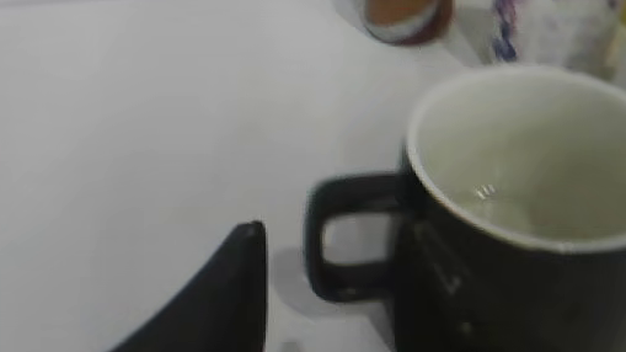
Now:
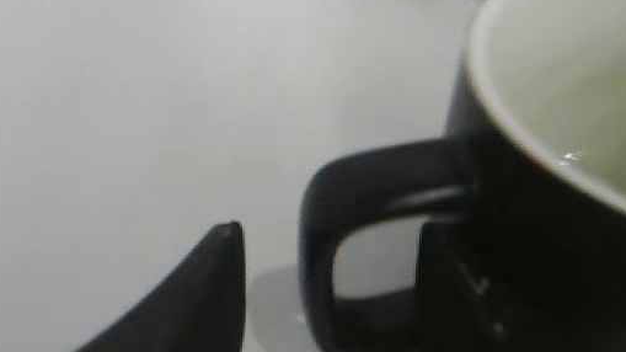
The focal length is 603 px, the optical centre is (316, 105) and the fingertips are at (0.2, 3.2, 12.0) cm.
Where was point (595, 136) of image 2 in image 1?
[507, 177]
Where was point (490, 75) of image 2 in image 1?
[416, 146]
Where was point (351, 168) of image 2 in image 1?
[336, 187]
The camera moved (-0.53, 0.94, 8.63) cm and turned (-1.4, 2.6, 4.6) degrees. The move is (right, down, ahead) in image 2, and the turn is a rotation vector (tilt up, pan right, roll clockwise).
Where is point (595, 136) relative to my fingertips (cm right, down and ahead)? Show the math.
Match in image 1: (507, 177)
Lens distortion: small
Without the rotation = (507, 177) rotated by (1.4, -2.6, -4.6) degrees = (481, 147)
Parallax in x = 481 - 595 = -114 px
Pixels from centre = 481 - 316 = 165 px
Depth = (focal length * move right - pixels from centre * move ahead) / parallax = (603 * (-0.53) - 165 * 8.63) / (-114) = (-319.59 - 1423.95) / (-114) = -1743.54 / (-114) = 15.3 cm
Right of the camera = (x - centre x) * depth / focal length = (595 - 316) * 15.3 / 603 = 7.1 cm
Down from the camera = (y - centre y) * depth / focal length = (136 - 105) * 15.3 / 603 = 0.8 cm
Offset = (right, down, depth) - fingertips = (7.1, 0.8, 15.3) - (0.2, 3.2, 12.0) = (6.9, -2.4, 3.3) cm
Is that point where the fingertips would close? no
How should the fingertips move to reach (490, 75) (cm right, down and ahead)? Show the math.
Match in image 1: (416, 146)
Lens distortion: small
Without the rotation = (416, 146) rotated by (1.4, -2.6, -4.6) degrees = (390, 124)
Parallax in x = 390 - 490 = -100 px
Pixels from centre = 390 - 316 = 74 px
Depth = (focal length * move right - pixels from centre * move ahead) / parallax = (603 * (-0.53) - 74 * 8.63) / (-100) = (-319.59 - 638.62) / (-100) = -958.21 / (-100) = 9.6 cm
Right of the camera = (x - centre x) * depth / focal length = (490 - 316) * 9.6 / 603 = 2.8 cm
Down from the camera = (y - centre y) * depth / focal length = (75 - 105) * 9.6 / 603 = -0.5 cm
Offset = (right, down, depth) - fingertips = (2.8, -0.5, 9.6) - (0.2, 3.2, 12.0) = (2.6, -3.7, -2.4) cm
Is that point where the fingertips would close? no
